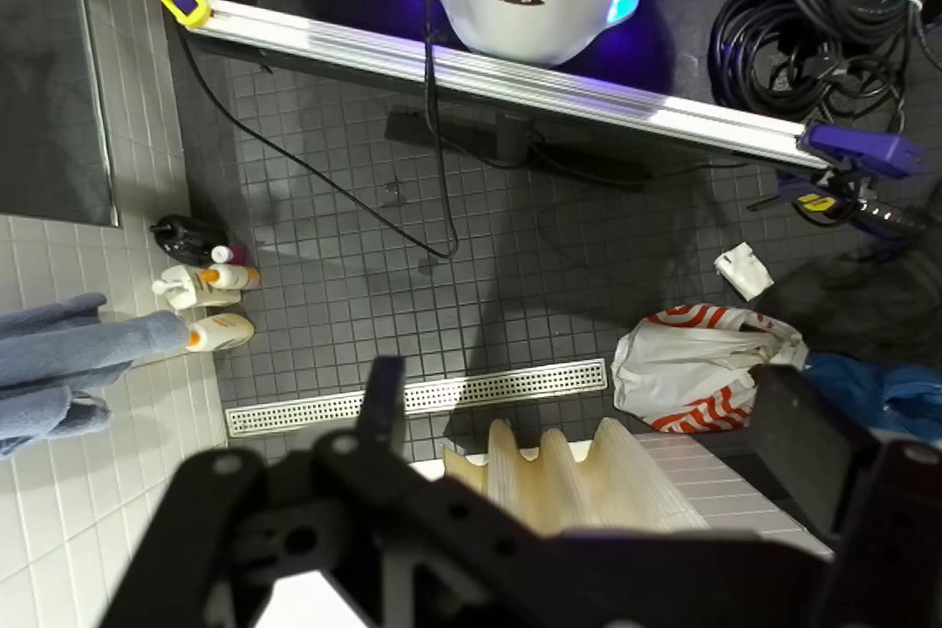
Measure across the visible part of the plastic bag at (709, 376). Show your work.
Actual size ≈ 28.8 cm
Edge pixels: (709, 305), (709, 430)
Size in the image = 430 - 305 = 125 px
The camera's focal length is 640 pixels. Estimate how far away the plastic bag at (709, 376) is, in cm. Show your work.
Depth = focal length · actual size / size in the image = 640 · 28.8 / 125 = 147.5 cm
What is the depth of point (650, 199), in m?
1.558
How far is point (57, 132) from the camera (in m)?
1.181
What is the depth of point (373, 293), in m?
1.621
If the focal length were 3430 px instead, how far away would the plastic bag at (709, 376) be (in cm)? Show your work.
Depth = focal length · actual size / size in the image = 3430 · 28.8 / 125 = 790.3 cm
